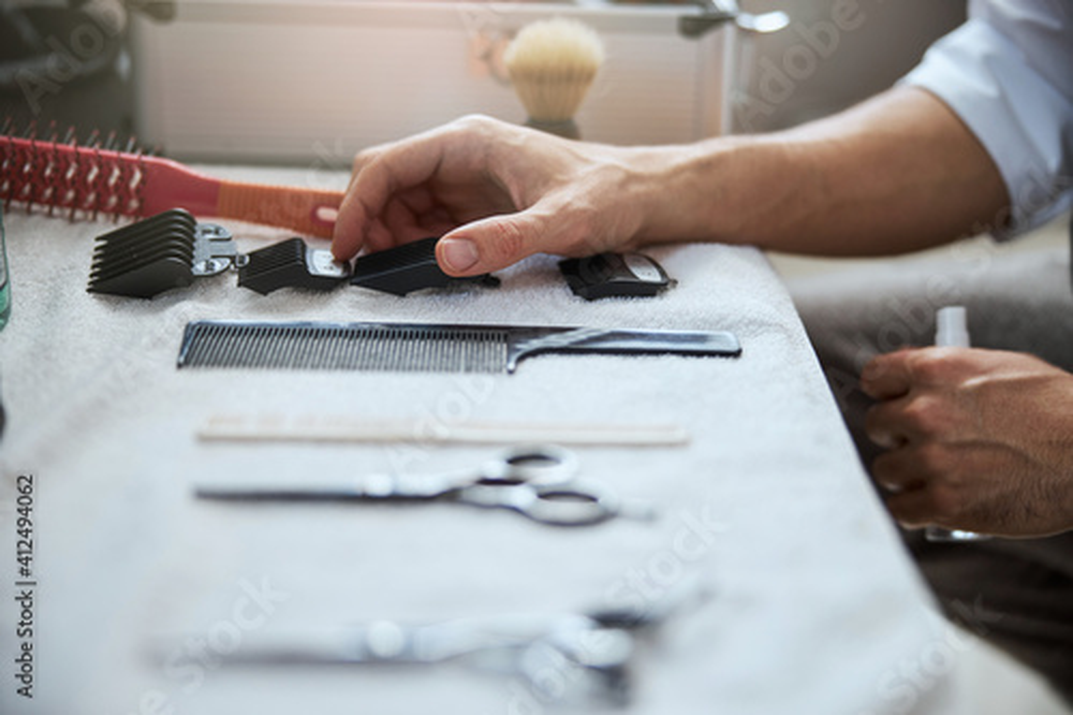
* **the scissors located at [483, 486] end-to-end length (cm):** 13.9
* **the fine-tooth comb located at [419, 346] longest dimension (cm):** 21.8
* **the shaving brush located at [554, 71] width, estimated (cm):** 4.5
* **the scissors located at [483, 486] camera range (cm):** 54.5
